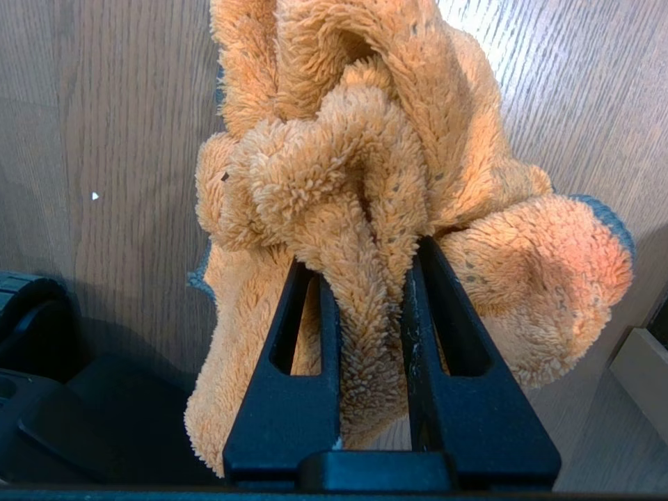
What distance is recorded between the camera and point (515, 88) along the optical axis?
341mm

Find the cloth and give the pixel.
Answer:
(363,173)

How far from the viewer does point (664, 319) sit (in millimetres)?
391

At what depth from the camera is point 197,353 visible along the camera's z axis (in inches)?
18.44

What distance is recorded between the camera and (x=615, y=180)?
0.364 m

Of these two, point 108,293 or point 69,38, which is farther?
point 108,293

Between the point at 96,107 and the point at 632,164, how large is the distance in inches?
17.47

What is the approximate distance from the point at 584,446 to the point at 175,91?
0.536m

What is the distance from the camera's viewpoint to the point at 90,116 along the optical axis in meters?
0.378

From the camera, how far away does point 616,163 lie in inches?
14.11

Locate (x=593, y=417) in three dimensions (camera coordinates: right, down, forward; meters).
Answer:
(0.269, 0.173, 0.461)

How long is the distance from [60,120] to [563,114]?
16.36 inches

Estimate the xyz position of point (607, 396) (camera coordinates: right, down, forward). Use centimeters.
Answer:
(27.3, 14.6, 44.6)

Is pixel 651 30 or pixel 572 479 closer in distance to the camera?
pixel 651 30

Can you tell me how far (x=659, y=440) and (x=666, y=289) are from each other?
0.178 m

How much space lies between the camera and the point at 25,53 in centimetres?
36.2

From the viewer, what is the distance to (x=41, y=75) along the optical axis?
368mm

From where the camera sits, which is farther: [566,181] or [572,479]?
[572,479]
